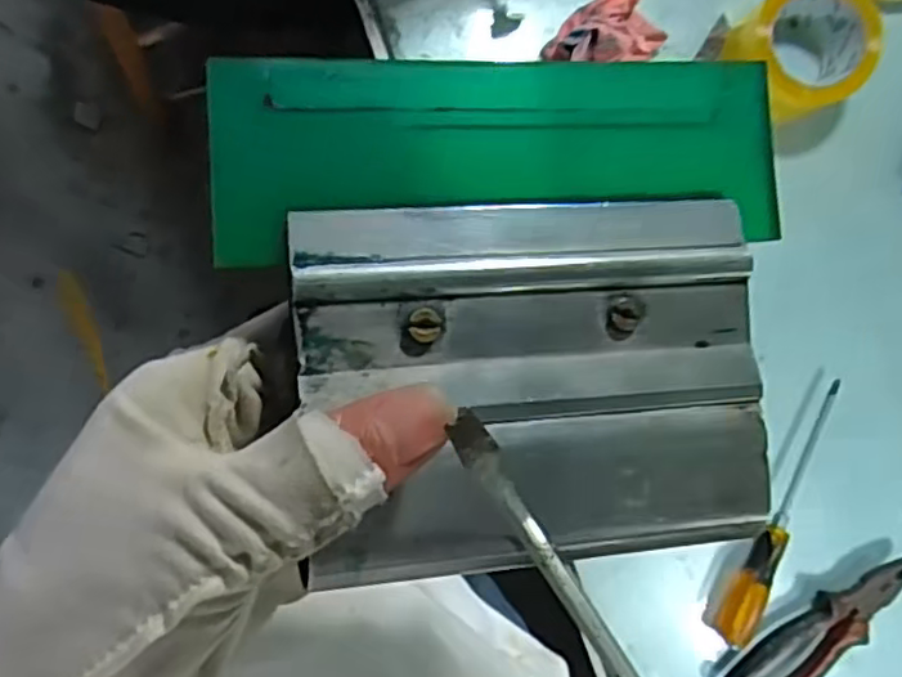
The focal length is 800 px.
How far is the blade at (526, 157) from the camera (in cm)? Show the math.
Endpoints: (209, 161), (772, 161)
Real size: about 14.5 cm
Size in pixels = 772 - 209 = 563 px
Distance = focal length * real size / size in pixels = 800 * 14.5 / 563 = 20.6 cm
